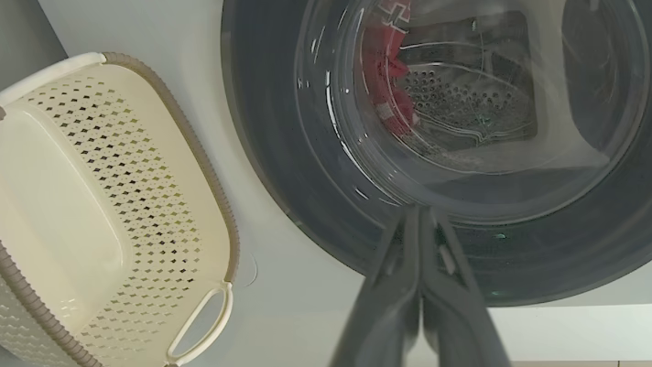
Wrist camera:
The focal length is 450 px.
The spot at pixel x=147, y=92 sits 45.2 centimeters from the camera.
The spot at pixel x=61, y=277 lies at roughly 52.8 centimeters from the camera.
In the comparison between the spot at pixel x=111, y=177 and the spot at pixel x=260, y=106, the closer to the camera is the spot at pixel x=260, y=106.
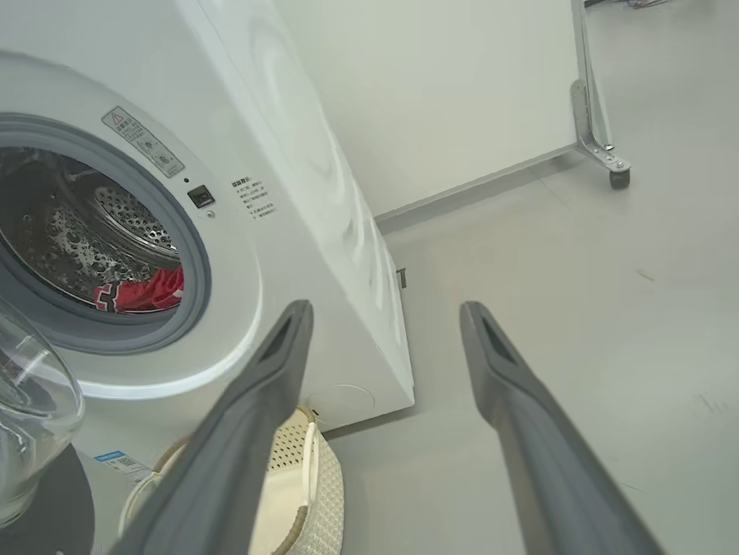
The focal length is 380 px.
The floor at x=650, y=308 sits 57.5 centimeters from the camera.
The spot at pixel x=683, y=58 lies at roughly 124.6 centimeters from the camera.
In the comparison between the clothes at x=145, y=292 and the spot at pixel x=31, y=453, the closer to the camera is the spot at pixel x=31, y=453.
